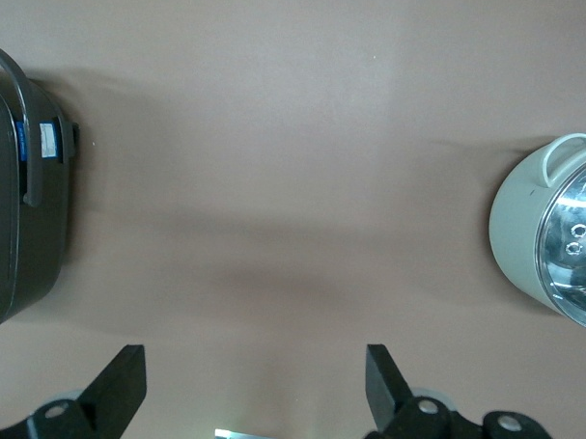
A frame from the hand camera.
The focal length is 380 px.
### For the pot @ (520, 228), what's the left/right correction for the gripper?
right by 31.4 cm

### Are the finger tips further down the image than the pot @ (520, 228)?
yes

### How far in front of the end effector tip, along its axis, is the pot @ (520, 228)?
roughly 30.8 cm

